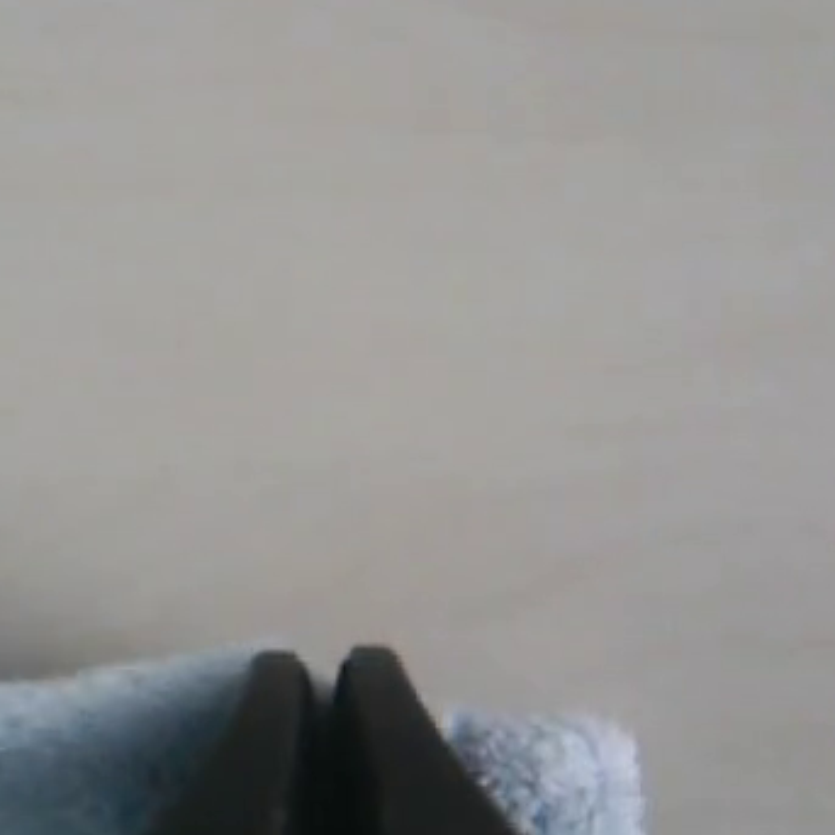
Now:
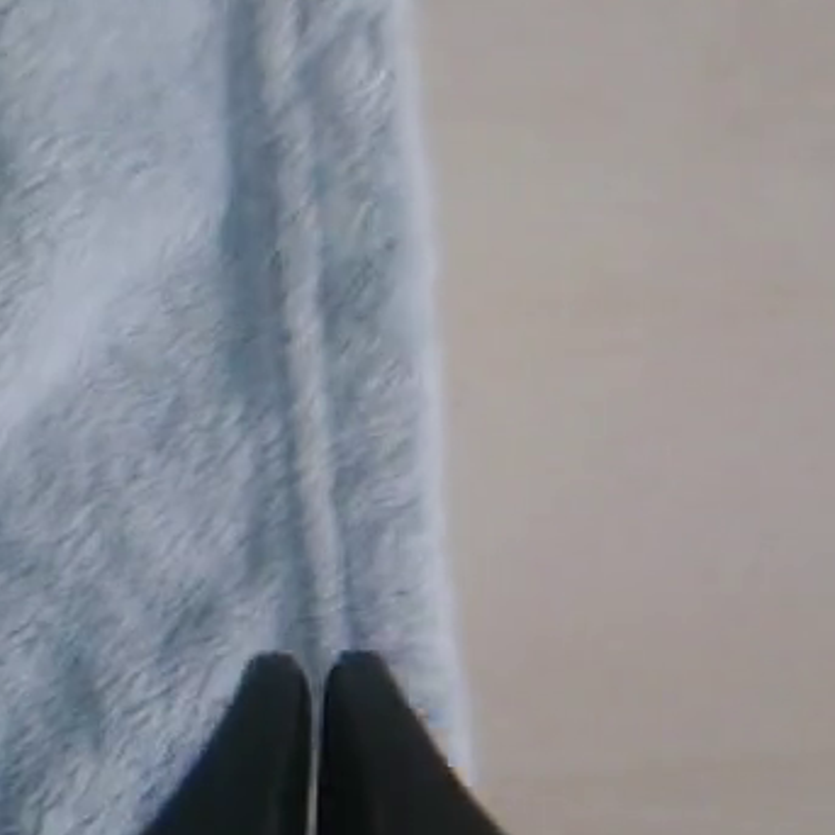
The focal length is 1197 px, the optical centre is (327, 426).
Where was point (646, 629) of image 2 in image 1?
out of view
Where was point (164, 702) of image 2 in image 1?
out of view
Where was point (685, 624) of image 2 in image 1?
out of view
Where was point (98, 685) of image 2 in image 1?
out of view
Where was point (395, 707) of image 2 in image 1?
on the gripper
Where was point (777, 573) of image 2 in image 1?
out of view
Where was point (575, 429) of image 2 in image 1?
out of view
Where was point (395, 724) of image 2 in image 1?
on the gripper
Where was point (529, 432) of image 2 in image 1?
out of view
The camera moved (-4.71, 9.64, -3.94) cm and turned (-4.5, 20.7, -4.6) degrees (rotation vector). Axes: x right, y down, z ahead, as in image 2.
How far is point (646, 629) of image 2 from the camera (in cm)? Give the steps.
Same point in image 1: out of view, so can't triangulate
Depth by eye ≈ 19.8 cm
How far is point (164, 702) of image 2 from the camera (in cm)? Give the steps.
Same point in image 1: out of view, so can't triangulate
Depth by eye ≈ 18.2 cm
